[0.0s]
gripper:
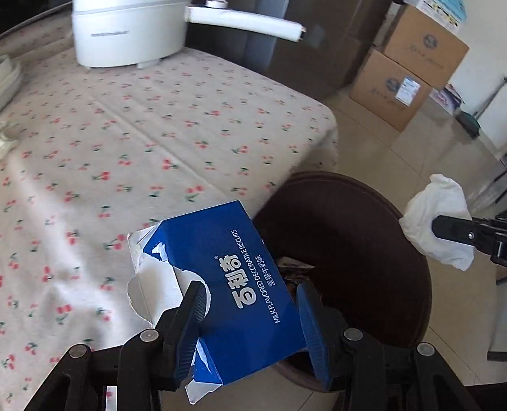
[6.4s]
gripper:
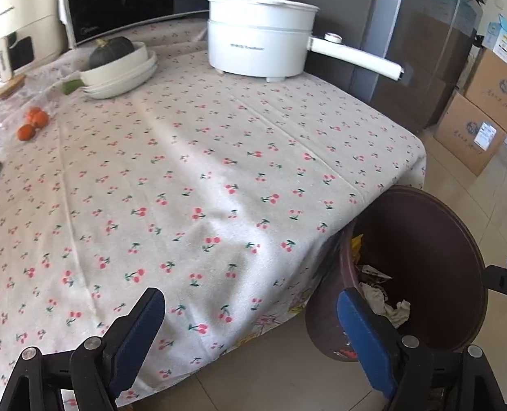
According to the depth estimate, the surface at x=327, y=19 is 54.3 cm from the camera.
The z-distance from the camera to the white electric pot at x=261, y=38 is 40.1 cm.
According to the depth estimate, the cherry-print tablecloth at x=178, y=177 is 28.9 cm from the camera.
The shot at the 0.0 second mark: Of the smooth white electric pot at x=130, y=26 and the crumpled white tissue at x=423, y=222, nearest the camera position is the crumpled white tissue.
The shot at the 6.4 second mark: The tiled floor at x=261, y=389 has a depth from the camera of 38.5 cm.
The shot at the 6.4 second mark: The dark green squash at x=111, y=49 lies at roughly 37.2 cm from the camera.
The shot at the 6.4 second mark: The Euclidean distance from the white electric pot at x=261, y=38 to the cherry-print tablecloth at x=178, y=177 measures 32.4 cm.
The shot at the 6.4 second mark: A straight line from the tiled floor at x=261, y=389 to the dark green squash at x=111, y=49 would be 73.8 cm long.
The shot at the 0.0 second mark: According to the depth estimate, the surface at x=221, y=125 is 28.6 cm from the camera.
